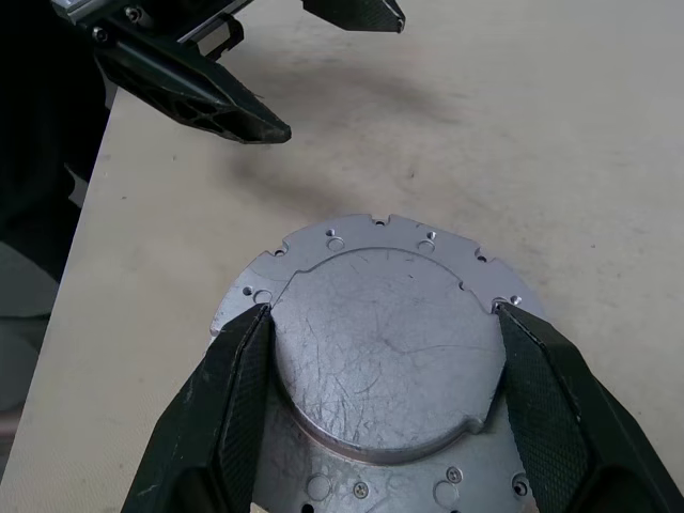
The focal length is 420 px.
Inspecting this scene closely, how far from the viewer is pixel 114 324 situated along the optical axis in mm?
151

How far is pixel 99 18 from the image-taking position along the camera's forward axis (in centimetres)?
13.5

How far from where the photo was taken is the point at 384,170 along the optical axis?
192mm

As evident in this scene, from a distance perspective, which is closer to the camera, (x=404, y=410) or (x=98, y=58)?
(x=404, y=410)

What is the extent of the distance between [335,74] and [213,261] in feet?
0.44

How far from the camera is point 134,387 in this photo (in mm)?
136

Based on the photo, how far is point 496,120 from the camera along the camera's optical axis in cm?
20.8

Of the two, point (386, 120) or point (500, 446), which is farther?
point (386, 120)

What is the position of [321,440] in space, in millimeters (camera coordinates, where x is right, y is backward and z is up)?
(-3, -84, -36)

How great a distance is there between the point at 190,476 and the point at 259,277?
5.4 cm

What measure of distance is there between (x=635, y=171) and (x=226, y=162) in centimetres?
18.2

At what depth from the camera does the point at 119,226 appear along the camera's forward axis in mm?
180

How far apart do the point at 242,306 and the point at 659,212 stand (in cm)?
16.6

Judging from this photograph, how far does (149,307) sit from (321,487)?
0.10 m

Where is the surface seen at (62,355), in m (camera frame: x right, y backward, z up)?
(-0.094, -0.145, -0.034)

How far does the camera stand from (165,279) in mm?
161

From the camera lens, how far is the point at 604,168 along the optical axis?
183mm

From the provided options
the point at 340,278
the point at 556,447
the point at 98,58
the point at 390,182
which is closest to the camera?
the point at 556,447

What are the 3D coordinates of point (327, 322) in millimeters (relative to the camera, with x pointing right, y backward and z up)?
(-2, -98, -15)

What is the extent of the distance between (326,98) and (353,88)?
17 millimetres

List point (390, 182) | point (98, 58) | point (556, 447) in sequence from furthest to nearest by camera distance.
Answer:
point (390, 182) → point (98, 58) → point (556, 447)

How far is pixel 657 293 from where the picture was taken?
0.14m

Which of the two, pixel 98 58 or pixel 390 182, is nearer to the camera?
pixel 98 58
